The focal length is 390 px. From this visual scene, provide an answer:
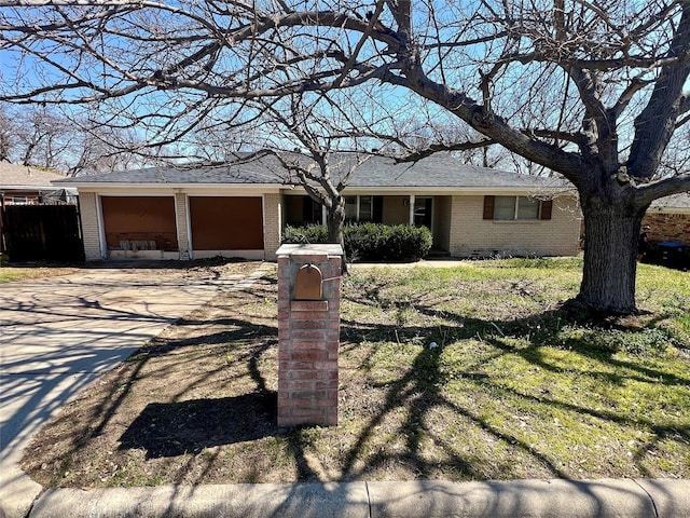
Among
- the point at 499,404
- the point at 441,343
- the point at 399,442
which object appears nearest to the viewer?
the point at 399,442

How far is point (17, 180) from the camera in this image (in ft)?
55.1

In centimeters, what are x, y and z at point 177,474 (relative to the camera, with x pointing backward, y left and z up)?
(-232, 99, -127)

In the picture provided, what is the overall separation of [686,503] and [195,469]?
109 inches

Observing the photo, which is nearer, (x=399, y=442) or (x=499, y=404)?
(x=399, y=442)

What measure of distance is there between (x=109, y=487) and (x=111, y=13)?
3531 mm

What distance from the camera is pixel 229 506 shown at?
2.09m

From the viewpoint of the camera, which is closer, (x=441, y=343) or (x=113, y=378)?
(x=113, y=378)

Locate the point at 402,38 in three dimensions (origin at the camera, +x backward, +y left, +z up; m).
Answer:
(-4.38, -0.65, 2.47)

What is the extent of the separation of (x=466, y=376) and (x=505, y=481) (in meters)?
1.45

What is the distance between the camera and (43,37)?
3.22 m

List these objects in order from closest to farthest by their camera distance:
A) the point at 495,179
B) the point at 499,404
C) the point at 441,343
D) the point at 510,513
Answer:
1. the point at 510,513
2. the point at 499,404
3. the point at 441,343
4. the point at 495,179

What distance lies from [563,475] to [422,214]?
1341 cm

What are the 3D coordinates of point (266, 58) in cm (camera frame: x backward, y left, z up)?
(-414, 83, 211)

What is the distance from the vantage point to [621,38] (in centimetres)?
358

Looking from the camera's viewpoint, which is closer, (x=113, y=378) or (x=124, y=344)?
(x=113, y=378)

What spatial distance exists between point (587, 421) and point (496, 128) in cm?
328

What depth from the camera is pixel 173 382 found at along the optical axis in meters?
3.58

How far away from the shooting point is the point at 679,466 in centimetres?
243

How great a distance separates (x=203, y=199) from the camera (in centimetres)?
1235

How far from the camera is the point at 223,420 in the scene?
291 cm

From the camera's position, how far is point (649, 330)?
4848 millimetres

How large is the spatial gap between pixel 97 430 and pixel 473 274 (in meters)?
8.09
